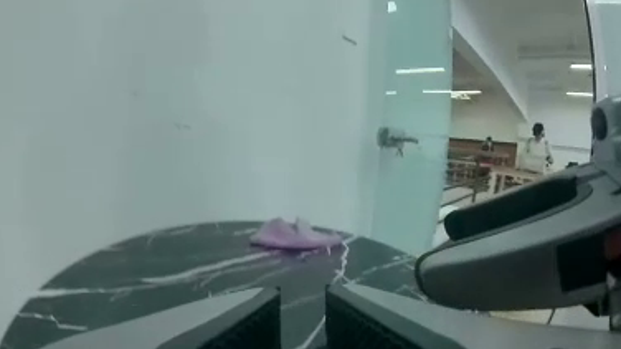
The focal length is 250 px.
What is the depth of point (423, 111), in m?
1.324
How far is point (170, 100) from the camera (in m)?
0.630
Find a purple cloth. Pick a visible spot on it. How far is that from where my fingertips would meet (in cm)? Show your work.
Where the fingertips would meet: pixel (318, 281), depth ≈ 11.0 cm
Purple cloth: pixel (298, 235), depth ≈ 64.0 cm
Ahead = object depth - fingertip depth = 64.0 - 11.0 = 53.0 cm
Right of the fingertips ≈ -1.8 cm
Down from the fingertips ≈ 12.6 cm
Straight-line distance = sqrt(ahead^2 + right^2 + down^2) = sqrt(53.0^2 + (-1.8)^2 + 12.6^2) = 54.5 cm
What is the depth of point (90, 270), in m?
0.389
